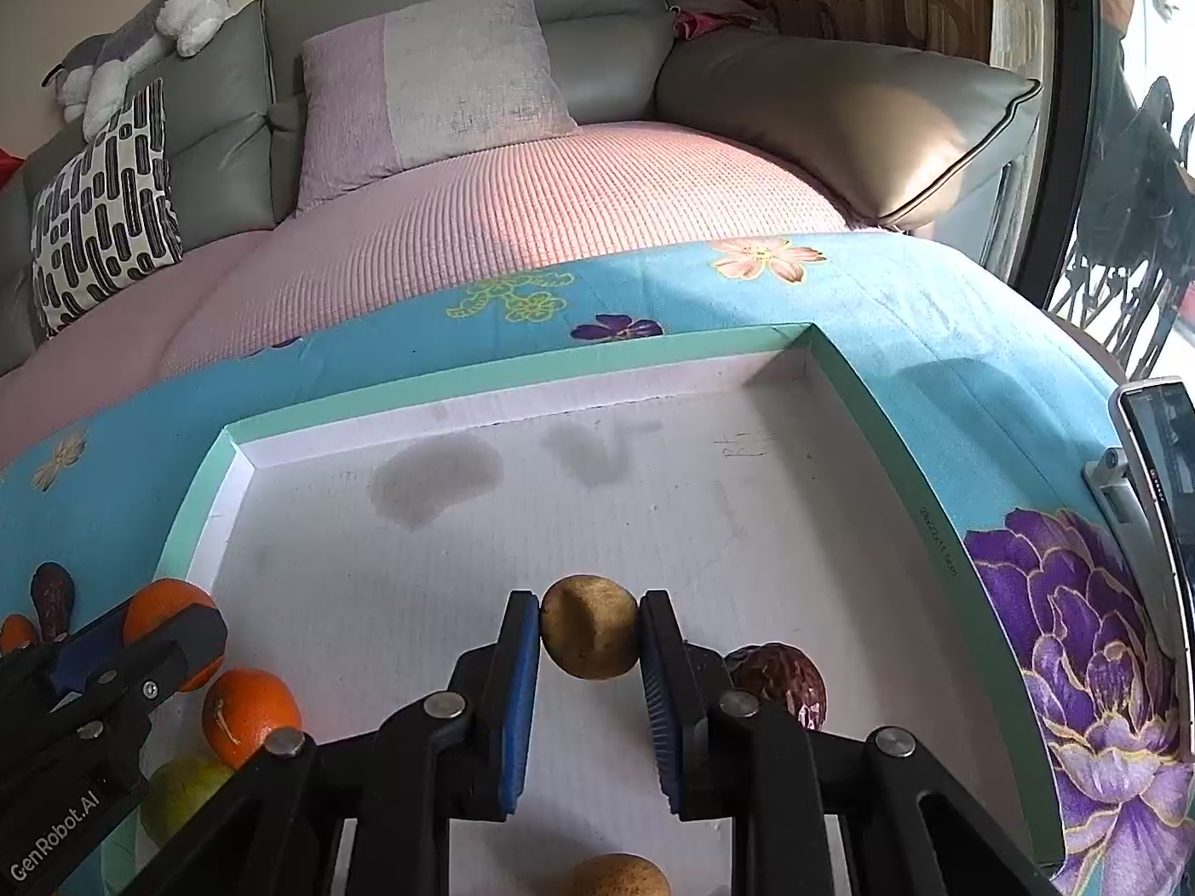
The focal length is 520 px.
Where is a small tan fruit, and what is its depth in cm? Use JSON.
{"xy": [587, 611], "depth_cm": 11.4}
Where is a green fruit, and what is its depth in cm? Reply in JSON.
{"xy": [185, 784], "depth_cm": 10.1}
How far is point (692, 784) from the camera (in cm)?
6.6
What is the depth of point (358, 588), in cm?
18.5
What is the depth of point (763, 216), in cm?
39.8
